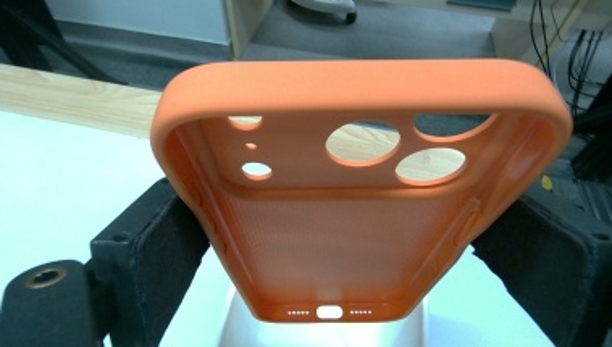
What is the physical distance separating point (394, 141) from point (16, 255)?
366 mm

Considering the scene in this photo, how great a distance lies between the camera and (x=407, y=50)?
61.83 inches

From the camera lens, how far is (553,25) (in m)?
1.118

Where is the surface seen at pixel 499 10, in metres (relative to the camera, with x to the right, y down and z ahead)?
(0.640, -0.539, 1.133)

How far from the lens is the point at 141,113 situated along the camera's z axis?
1.374 ft

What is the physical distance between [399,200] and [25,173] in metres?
0.385

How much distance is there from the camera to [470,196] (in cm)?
8.2

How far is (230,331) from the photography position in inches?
6.89

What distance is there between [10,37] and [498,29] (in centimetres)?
200.2

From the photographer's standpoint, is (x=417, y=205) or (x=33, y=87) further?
(x=33, y=87)

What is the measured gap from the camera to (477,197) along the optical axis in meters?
0.082

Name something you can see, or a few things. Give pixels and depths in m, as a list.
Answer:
- phone case (347, 215): 0.090 m

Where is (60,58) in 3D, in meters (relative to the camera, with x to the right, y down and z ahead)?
(-1.057, -0.494, 1.500)

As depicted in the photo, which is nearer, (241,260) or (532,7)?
(241,260)

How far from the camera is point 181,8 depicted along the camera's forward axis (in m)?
1.346

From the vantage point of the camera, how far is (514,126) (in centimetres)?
6.4
